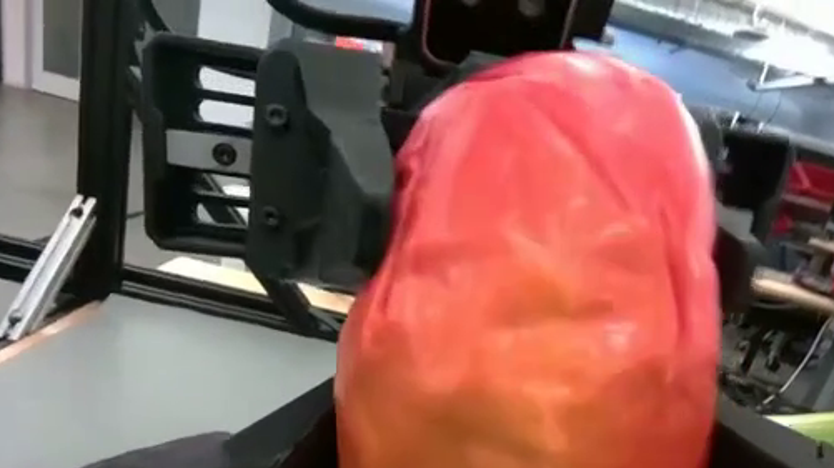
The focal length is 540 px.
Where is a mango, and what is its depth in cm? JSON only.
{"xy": [535, 333], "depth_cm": 7.2}
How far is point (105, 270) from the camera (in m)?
0.543
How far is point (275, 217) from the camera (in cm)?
13.8
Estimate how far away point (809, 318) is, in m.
2.764
